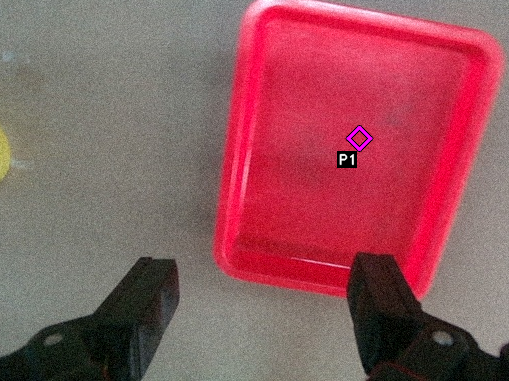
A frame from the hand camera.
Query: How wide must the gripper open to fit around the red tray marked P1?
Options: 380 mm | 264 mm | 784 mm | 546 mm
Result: 264 mm
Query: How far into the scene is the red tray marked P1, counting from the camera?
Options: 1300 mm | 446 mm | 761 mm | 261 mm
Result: 446 mm
